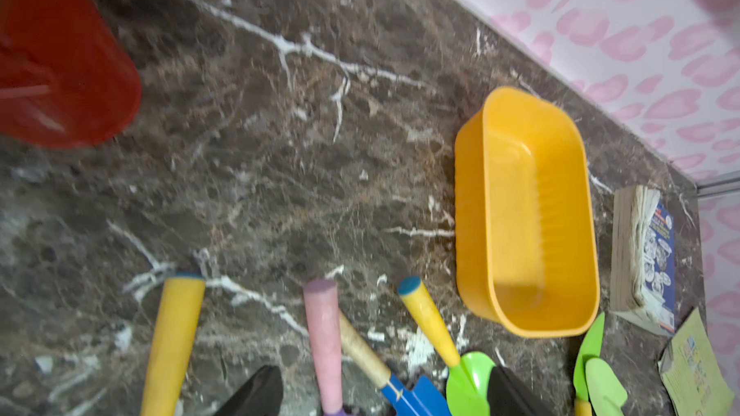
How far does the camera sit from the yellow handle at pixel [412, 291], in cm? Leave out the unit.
24.7
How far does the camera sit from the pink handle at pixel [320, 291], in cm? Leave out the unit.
21.6
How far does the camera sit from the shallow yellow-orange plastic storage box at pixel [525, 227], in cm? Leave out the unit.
36.7
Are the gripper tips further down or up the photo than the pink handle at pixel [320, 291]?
down
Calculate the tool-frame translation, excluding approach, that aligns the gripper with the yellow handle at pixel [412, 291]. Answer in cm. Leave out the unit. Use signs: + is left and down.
(-2.5, 7.4)
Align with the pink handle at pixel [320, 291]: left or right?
left
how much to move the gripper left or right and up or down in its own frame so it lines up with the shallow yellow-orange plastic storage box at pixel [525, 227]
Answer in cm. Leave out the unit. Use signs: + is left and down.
(-18.8, 8.0)
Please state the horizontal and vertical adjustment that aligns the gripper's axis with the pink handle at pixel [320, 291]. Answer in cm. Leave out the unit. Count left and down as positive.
(5.1, 5.4)
